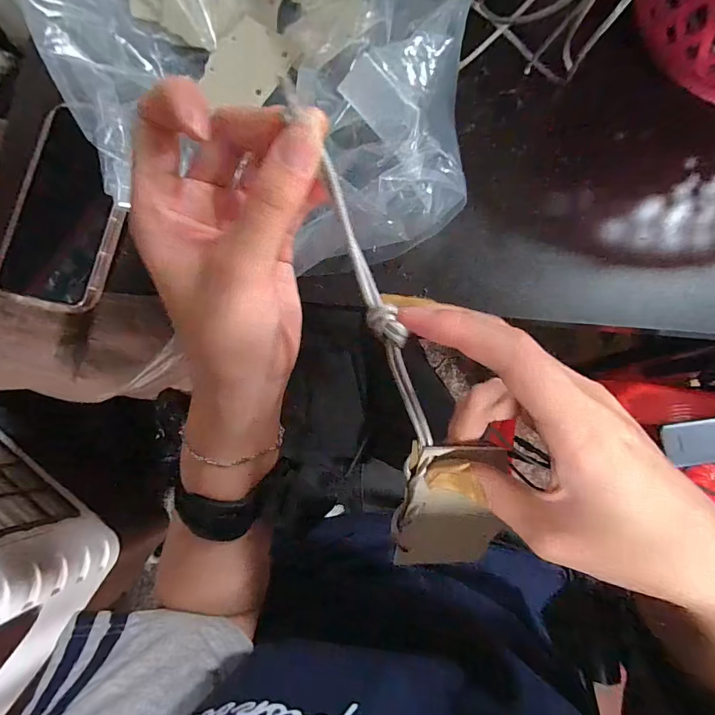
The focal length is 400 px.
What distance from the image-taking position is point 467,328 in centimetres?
13.9

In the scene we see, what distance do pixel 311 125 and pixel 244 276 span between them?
0.06 m

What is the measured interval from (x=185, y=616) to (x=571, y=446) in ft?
0.89

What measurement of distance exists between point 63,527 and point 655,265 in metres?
0.80

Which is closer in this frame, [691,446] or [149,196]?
[149,196]

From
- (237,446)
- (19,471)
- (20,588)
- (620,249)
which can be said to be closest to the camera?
(237,446)

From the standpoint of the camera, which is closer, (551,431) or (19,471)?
(551,431)

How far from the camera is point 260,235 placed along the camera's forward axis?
144 millimetres

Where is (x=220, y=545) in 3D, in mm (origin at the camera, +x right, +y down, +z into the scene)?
(-86, 118, 251)

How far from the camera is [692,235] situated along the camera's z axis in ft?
0.97

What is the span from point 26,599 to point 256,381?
1.865 ft

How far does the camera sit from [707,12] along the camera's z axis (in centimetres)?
22.9

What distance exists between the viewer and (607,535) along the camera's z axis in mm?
144

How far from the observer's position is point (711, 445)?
19.30 inches

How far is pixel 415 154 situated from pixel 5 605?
65.3 centimetres

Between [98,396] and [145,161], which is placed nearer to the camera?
[145,161]

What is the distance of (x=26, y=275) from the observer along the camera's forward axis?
370mm

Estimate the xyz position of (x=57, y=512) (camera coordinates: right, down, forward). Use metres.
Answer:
(-0.468, 0.243, 0.624)

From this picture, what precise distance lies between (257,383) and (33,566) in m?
0.57

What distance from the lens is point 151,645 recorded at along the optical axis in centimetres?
23.9

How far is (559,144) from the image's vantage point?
39.4 cm

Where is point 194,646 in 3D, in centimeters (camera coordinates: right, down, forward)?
(-10.0, 17.8, 24.5)

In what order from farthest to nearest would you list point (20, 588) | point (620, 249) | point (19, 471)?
point (19, 471) → point (20, 588) → point (620, 249)
